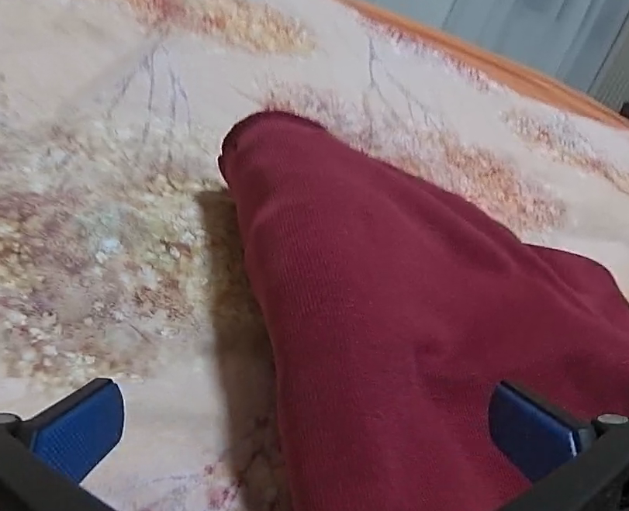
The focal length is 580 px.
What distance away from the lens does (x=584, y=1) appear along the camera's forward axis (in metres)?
2.443

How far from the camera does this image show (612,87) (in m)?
2.687

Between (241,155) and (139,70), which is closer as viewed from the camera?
(241,155)

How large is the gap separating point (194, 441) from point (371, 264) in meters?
0.097

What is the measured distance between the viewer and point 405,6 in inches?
98.66

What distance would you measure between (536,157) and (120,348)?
50.4cm

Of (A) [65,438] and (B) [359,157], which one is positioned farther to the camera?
(B) [359,157]

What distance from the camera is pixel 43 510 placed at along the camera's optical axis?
6.7 cm

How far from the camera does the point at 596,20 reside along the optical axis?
249.8 cm

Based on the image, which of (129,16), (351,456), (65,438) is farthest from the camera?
(129,16)

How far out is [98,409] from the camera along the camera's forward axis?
120 mm

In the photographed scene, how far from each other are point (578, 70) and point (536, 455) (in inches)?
120.03

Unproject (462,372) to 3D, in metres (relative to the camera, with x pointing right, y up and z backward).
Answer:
(0.061, -0.048, -0.229)

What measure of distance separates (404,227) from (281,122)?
86 mm

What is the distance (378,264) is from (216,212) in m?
0.116

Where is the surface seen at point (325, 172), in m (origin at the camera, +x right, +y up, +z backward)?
(0.005, 0.038, -0.264)

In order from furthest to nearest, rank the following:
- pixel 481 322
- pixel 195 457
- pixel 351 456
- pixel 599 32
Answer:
pixel 599 32 > pixel 481 322 > pixel 195 457 > pixel 351 456

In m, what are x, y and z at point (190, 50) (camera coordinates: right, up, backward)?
(-0.103, 0.170, -0.450)

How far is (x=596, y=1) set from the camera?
2.436 meters

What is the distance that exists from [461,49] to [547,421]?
1.467 metres

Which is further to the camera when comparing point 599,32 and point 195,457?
point 599,32

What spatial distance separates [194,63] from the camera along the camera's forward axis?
43.7 centimetres

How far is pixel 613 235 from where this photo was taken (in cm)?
52.7
